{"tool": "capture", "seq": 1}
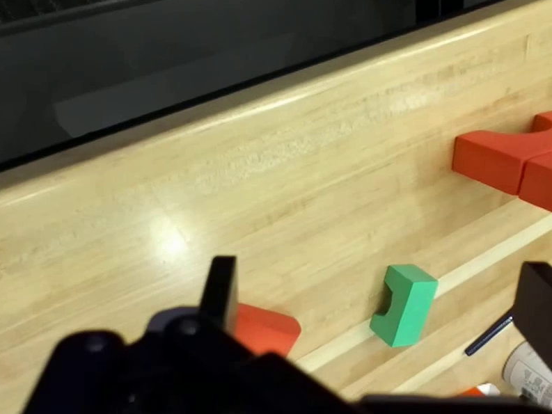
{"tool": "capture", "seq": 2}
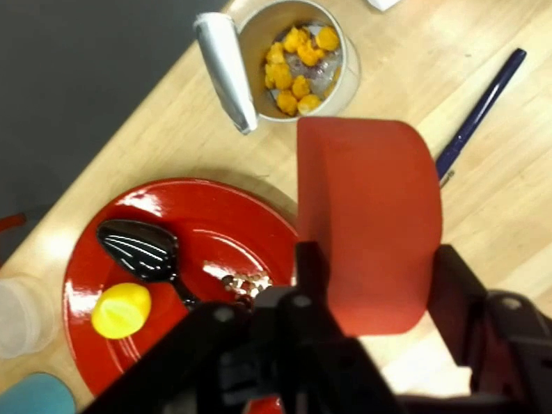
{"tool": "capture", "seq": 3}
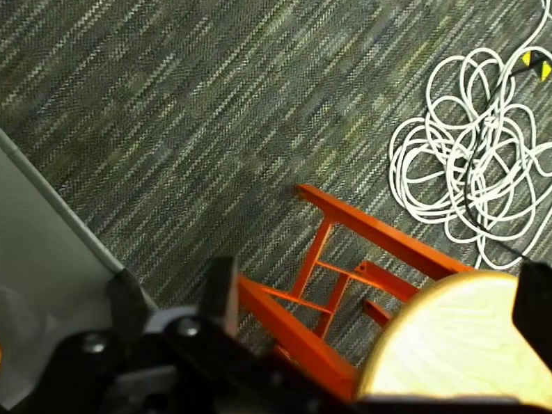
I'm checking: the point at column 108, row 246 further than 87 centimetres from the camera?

yes

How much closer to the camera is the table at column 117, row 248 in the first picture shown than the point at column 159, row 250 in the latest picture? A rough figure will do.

81 centimetres

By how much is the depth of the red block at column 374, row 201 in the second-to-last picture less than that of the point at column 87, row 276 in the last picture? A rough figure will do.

97 centimetres

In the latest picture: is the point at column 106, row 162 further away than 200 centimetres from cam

no

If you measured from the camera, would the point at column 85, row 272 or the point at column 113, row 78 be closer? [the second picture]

the point at column 85, row 272

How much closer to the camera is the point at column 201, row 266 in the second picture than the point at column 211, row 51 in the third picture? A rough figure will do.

65 centimetres

